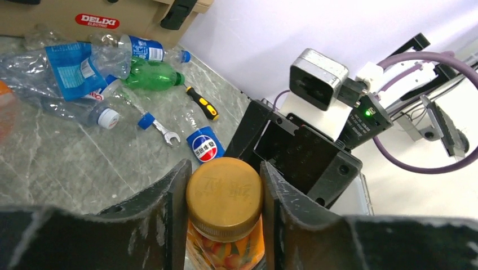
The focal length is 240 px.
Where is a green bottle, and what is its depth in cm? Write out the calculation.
Position in the image: (153, 76)
Edge pixels: (152, 90), (158, 61)
Size in the image = √((158 − 152)² + (90 − 61)²) = 30 px
Actual size ≈ 6.1 cm
Depth = focal length × actual size ÷ size in the image = 240 × 6.1 ÷ 30 = 48.8 cm
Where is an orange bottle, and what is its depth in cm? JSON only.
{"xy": [224, 244], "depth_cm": 11.2}
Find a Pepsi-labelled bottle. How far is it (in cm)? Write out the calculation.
Position in the image: (203, 142)
Edge pixels: (186, 139), (210, 126)
Size in the image = √((210 − 186)² + (139 − 126)²) = 27 px
Actual size ≈ 5.3 cm
Depth = focal length × actual size ÷ size in the image = 240 × 5.3 ÷ 27 = 47.1 cm
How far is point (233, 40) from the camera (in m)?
0.727
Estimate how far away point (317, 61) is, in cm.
19.3
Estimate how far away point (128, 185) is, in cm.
39.2
